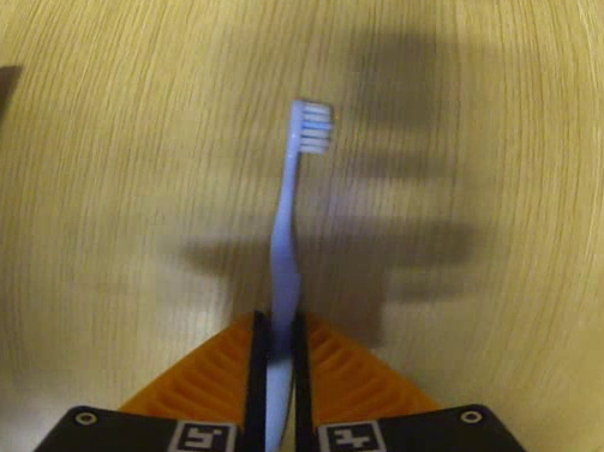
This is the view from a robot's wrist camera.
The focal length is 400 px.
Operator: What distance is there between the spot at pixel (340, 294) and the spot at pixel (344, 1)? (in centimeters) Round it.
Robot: 14 cm
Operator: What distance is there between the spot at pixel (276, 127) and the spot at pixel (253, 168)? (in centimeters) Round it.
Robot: 2 cm
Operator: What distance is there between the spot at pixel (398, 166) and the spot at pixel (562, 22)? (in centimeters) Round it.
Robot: 13 cm
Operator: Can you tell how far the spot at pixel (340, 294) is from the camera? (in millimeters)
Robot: 146 mm
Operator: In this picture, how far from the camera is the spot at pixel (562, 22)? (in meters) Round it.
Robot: 0.14 m
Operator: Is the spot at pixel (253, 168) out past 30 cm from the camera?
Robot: no
